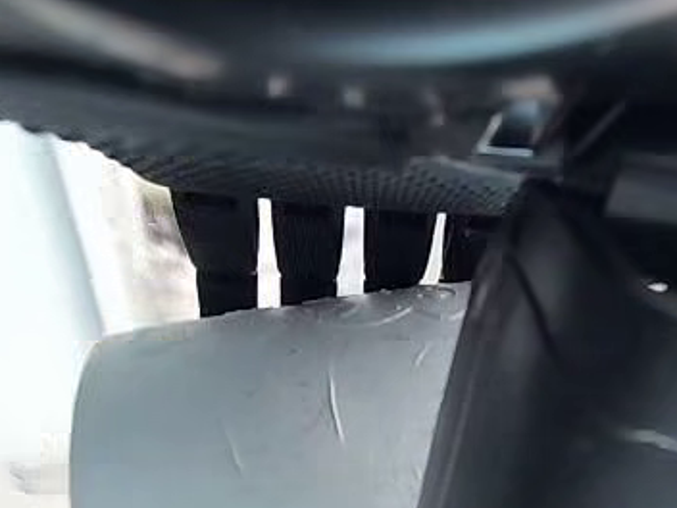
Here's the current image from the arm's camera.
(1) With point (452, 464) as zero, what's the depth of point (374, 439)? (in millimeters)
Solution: Close to 31 mm.
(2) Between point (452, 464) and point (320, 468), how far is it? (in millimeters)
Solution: 36 mm or so.
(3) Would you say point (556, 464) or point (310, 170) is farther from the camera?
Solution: Farther: point (310, 170)
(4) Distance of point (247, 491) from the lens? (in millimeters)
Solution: About 93 mm.
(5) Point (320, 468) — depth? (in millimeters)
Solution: Roughly 93 mm from the viewpoint.
